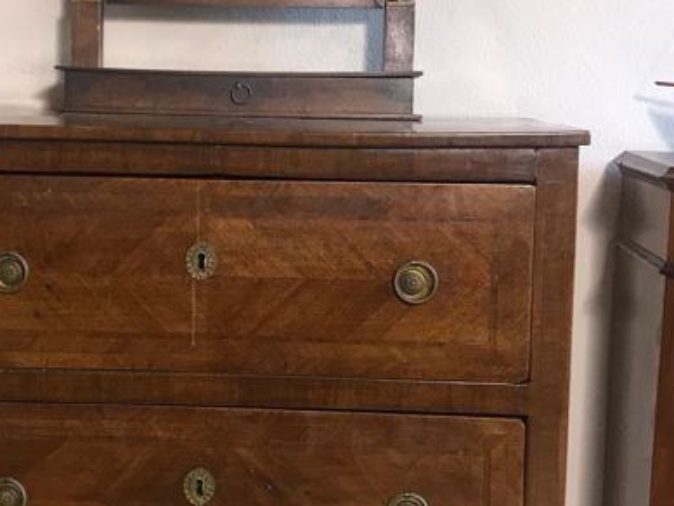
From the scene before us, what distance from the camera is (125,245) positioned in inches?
60.8

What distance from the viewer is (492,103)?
2.04 meters

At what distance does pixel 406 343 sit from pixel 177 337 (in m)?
0.31

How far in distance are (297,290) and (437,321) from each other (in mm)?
191

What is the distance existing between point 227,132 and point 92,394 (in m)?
0.40

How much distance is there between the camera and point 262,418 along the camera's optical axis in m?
1.60

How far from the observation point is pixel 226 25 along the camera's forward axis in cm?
200

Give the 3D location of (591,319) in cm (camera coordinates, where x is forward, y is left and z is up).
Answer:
(210, -44, -12)

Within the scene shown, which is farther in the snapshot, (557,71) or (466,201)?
(557,71)

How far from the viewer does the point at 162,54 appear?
6.57 ft

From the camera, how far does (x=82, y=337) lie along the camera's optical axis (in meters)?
1.57

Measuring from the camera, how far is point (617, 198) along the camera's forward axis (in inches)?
81.4

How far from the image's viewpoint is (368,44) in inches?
79.6

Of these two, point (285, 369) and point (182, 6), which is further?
point (182, 6)

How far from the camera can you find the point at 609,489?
2107 millimetres

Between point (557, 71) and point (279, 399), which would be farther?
point (557, 71)

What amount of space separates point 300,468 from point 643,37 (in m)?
0.97

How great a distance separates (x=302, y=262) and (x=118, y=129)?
0.30 m

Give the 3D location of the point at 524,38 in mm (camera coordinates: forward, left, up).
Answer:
(2028, -319, 368)

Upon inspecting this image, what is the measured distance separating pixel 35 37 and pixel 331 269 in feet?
2.56

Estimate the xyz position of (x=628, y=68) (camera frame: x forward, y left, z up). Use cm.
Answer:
(204, -49, 32)
